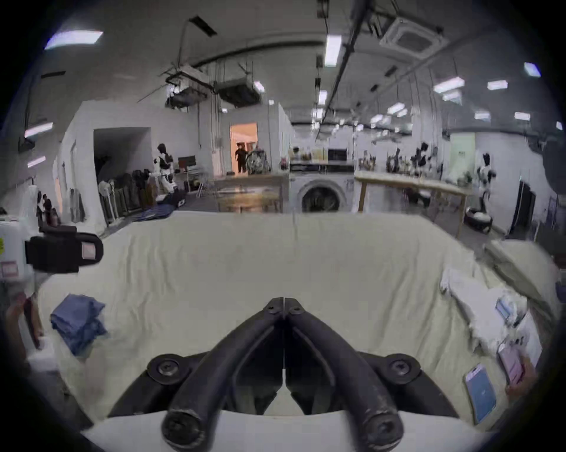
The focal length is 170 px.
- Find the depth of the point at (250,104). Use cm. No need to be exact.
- 514 cm
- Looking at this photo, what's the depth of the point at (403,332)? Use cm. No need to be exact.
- 25 cm
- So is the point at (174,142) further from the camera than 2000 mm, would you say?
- Yes
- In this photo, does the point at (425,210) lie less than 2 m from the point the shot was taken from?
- No
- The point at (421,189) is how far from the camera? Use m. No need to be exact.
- 1.25 m
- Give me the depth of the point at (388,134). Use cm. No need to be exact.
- 582 cm
